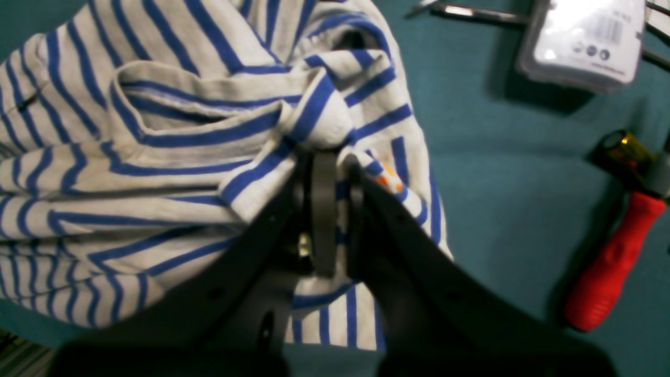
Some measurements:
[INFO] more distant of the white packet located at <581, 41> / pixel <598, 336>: pixel <598, 336>
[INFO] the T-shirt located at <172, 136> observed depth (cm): 13
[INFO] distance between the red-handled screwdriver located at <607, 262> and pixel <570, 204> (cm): 3
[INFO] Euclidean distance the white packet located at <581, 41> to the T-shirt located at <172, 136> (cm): 18
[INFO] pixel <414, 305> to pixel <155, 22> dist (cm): 16
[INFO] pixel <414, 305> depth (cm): 6
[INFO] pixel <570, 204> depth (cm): 15
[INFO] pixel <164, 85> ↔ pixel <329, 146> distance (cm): 9
